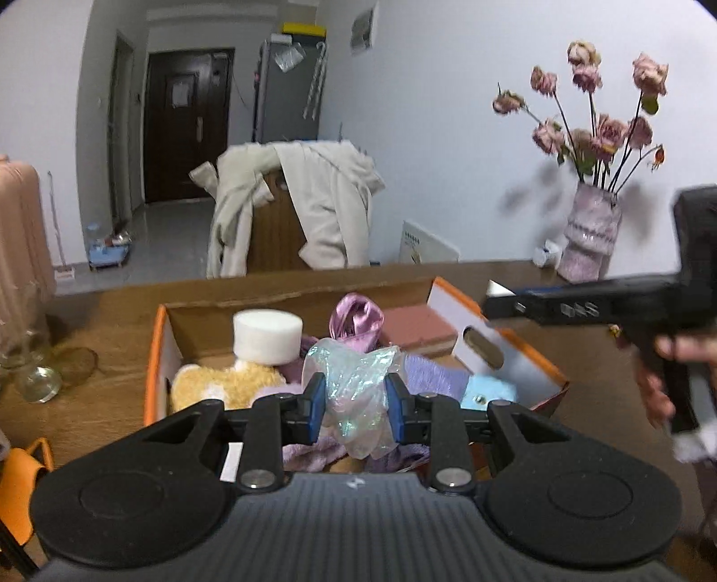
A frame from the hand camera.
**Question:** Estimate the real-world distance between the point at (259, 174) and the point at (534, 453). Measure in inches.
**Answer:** around 40.3in

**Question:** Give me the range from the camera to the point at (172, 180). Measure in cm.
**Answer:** around 375.7cm

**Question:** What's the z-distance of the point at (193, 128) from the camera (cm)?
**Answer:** around 356.0cm

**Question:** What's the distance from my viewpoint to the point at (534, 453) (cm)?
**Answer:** around 6.2cm

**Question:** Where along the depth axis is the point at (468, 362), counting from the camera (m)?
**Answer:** around 0.370m

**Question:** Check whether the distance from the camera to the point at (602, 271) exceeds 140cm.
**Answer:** no

